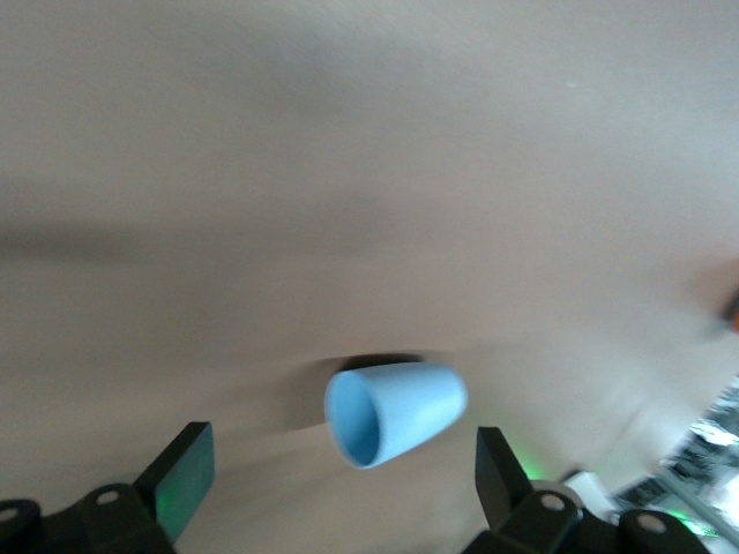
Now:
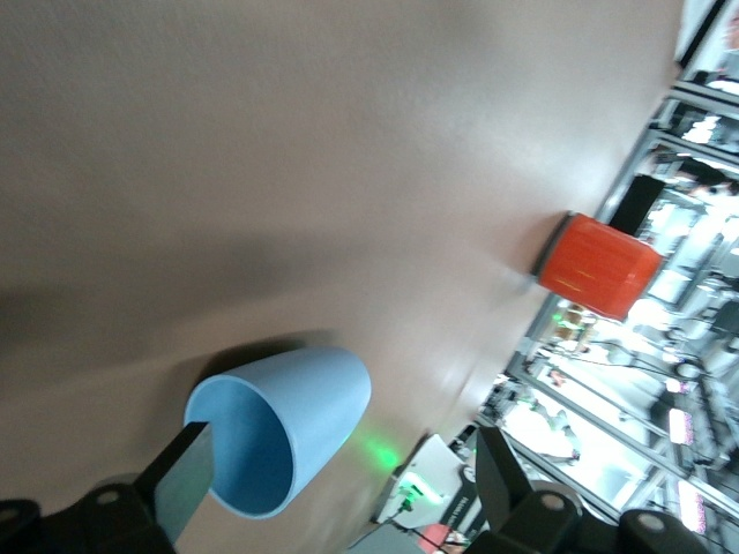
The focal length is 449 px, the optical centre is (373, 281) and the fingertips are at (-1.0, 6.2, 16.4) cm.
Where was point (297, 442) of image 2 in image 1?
[385, 424]
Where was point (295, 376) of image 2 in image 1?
[398, 379]
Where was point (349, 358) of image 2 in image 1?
[447, 373]
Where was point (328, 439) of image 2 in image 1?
[414, 429]
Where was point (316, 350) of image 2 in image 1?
[427, 364]
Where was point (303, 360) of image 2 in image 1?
[409, 369]
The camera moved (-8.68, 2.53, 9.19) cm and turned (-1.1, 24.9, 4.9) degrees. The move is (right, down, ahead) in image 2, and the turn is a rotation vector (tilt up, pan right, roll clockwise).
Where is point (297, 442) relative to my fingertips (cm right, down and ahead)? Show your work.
Match in image 1: (385, 424)
Lens distortion: small
Corrected for the turn = (385, 424) rotated by (1.1, -24.9, -4.9) degrees = (193, 433)
Disparity in x = 193 - 297 = -104 px
Pixels from centre = 193 - 373 = -180 px
Depth = (focal length * move right - pixels from centre * move ahead) / disparity = (449 * (-8.68) - (-180) * 9.19) / (-104) = (-3897.32 - (-1654.2)) / (-104) = -2243.12 / (-104) = 21.6 cm
Right of the camera = (x - centre x) * depth / focal length = (297 - 373) * 21.6 / 449 = -3.7 cm
Down from the camera = (y - centre y) * depth / focal length = (442 - 281) * 21.6 / 449 = 7.7 cm
From the fingertips = (right, down, depth) - fingertips = (-3.7, 7.7, 21.6) - (-1.0, 6.2, 16.4) = (-2.7, 1.5, 5.2) cm
Between the fingers? no
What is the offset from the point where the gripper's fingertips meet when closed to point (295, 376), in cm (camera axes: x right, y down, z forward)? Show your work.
Match in image 1: (398, 379)
Lens distortion: small
Corrected for the turn = (398, 379) rotated by (1.1, -24.9, -4.9) degrees = (204, 383)
Disparity in x = 204 - 295 = -91 px
Pixels from centre = 204 - 373 = -169 px
Depth = (focal length * move right - pixels from centre * move ahead) / disparity = (449 * (-8.68) - (-169) * 9.19) / (-91) = (-3897.32 - (-1553.11)) / (-91) = -2344.21 / (-91) = 25.8 cm
Right of the camera = (x - centre x) * depth / focal length = (295 - 373) * 25.8 / 449 = -4.5 cm
Down from the camera = (y - centre y) * depth / focal length = (376 - 281) * 25.8 / 449 = 5.5 cm
From the fingertips = (right, down, depth) - fingertips = (-4.5, 5.5, 25.8) - (-1.0, 6.2, 16.4) = (-3.5, -0.7, 9.4) cm
Between the fingers? no
